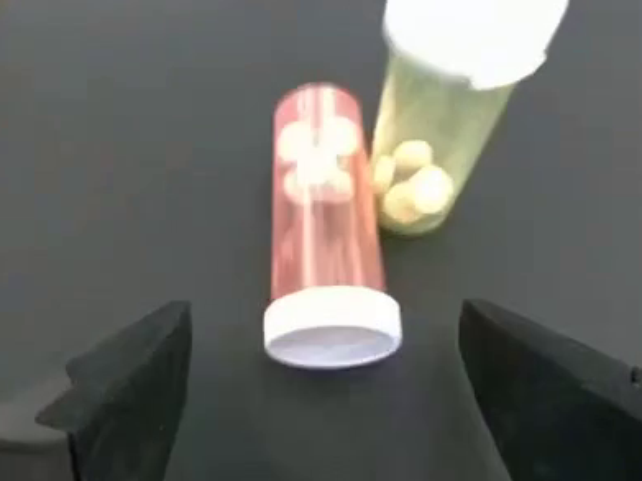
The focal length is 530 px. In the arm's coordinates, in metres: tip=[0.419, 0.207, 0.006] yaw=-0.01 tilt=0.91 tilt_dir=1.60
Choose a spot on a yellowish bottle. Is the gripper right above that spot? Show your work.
Yellowish bottle: pixel (453, 82)
Spot straight below the gripper: (324, 320)
Error right in the image ≈ 0.021 m
Error up in the image ≈ 0.023 m
Image right, in the arm's axes = (cos(yaw), sin(yaw)) = (cos(-0.01), sin(-0.01)) = (1.000, -0.010)
Image up, in the arm's axes = (-sin(yaw), cos(yaw)) = (0.010, 1.000)
Move = error right × image right + error up × image up = 0.021 × (1.000, -0.010) + 0.023 × (0.010, 1.000) = (0.021, 0.023) m
Goal = tip + move = (0.419, 0.207) + (0.021, 0.023) = (0.440, 0.230) m
Length of the move = √(0.021² + 0.023²) = 0.031 m
Lined up (within 0.02 m)? 0.031 ≥ 0.02, so no
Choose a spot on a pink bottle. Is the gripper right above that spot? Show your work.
Pink bottle: pixel (324, 225)
Spot straight below the gripper: (324, 320)
Error right in the image ≈ 0.001 m
Error up in the image ≈ 0.016 m
Image right, in the arm's axes = (cos(yaw), sin(yaw)) = (cos(-0.01), sin(-0.01)) = (1.000, -0.010)
Image up, in the arm's axes = (-sin(yaw), cos(yaw)) = (0.010, 1.000)
Move = error right × image right + error up × image up = 0.001 × (1.000, -0.010) + 0.016 × (0.010, 1.000) = (0.001, 0.016) m
Goal = tip + move = (0.419, 0.207) + (0.001, 0.016) = (0.420, 0.223) m
Length of the move = √(0.001² + 0.016²) = 0.016 m
Lined up (within 0.02 m)? 0.016 < 0.02, so yes
